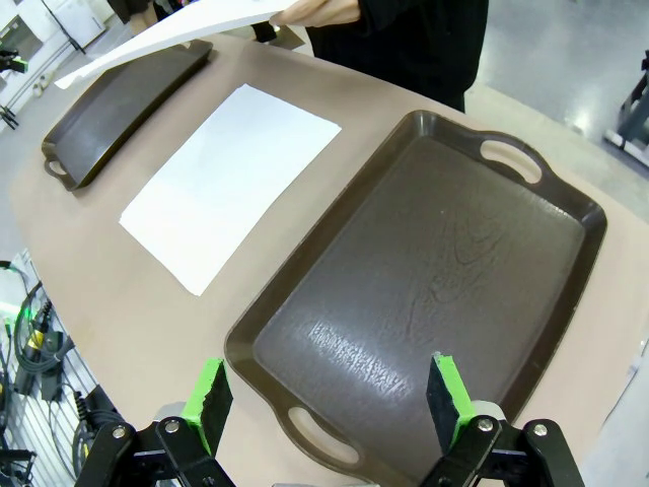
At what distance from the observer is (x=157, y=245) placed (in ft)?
1.551

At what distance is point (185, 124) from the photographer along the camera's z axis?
0.559 m

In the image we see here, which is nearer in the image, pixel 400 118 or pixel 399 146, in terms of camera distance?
pixel 399 146

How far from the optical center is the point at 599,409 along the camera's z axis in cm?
28.6

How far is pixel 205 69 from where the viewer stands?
24.18 inches

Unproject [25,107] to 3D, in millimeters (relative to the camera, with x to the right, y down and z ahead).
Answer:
(-3090, -1495, 2623)

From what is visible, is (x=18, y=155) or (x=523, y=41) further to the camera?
(x=18, y=155)

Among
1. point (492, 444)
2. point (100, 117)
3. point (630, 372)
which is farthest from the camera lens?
point (100, 117)

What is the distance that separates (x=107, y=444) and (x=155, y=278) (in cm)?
41.3

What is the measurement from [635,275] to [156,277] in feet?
2.011

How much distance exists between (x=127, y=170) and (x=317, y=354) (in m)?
0.447

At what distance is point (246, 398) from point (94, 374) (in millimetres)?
238

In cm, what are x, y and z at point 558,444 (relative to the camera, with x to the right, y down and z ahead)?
(6.1, 5.1, 7.3)

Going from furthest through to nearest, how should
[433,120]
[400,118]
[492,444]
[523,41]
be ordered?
[523,41] > [400,118] > [433,120] > [492,444]

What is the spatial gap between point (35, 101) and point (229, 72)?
356.0 centimetres

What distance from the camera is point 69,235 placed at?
52.3 cm

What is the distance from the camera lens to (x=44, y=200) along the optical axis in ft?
1.912

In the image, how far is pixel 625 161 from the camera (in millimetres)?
1314

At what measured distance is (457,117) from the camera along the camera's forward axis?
45.6cm

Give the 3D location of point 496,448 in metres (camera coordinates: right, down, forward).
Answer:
(0.046, 0.054, 0.082)

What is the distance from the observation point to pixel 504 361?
0.327 meters

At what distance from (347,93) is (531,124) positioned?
137.7 cm

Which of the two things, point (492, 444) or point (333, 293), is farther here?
point (333, 293)
